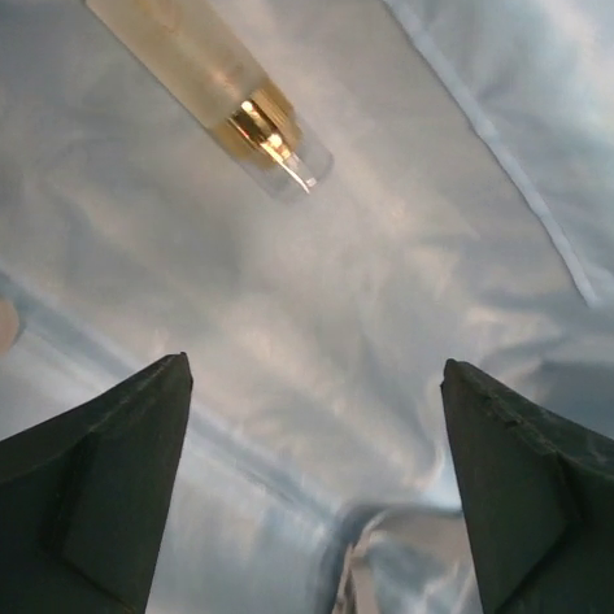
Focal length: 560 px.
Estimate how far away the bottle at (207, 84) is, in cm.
24.1
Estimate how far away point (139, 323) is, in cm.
24.5
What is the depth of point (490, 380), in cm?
12.6
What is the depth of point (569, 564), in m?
0.077
